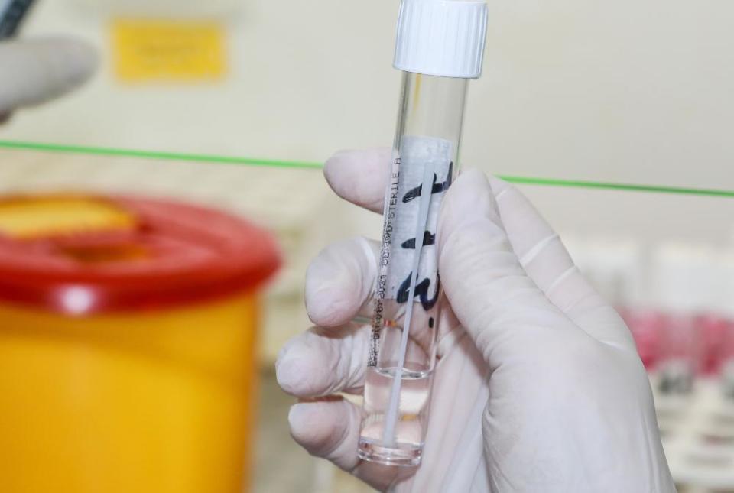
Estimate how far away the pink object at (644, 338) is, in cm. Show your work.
Opposite edges: (627, 310), (652, 369)
Actual size ≈ 2.8 cm
Size in pixels = √((652 − 627)² + (369 − 310)²) = 64 px
Focal length ≈ 1850 px
Depth = focal length × actual size / size in pixels = 1850 × 2.8 / 64 = 80.9 cm
